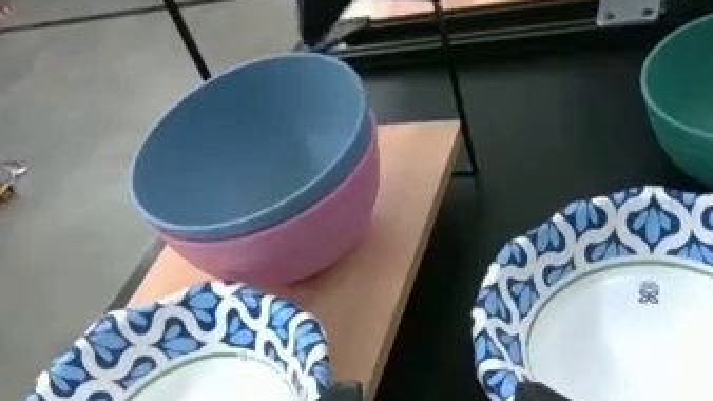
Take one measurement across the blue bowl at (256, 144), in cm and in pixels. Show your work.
Actual size ≈ 14.4 cm
Edge pixels: (137, 204), (364, 91)
Size in pixels = √((364 − 137)² + (204 − 91)²) = 254 px
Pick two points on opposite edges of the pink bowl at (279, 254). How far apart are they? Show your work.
Actual size ≈ 10.7 cm
Edge pixels: (200, 267), (376, 190)
Size in pixels = √((376 − 200)² + (267 − 190)²) = 192 px
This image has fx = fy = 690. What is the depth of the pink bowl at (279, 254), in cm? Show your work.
Depth = focal length × actual size / size in pixels = 690 × 10.7 / 192 = 38.5 cm
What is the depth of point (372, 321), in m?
0.39
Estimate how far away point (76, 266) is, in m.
2.19
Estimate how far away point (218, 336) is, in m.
0.39
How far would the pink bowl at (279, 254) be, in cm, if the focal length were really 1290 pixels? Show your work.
Depth = focal length × actual size / size in pixels = 1290 × 10.7 / 192 = 71.9 cm
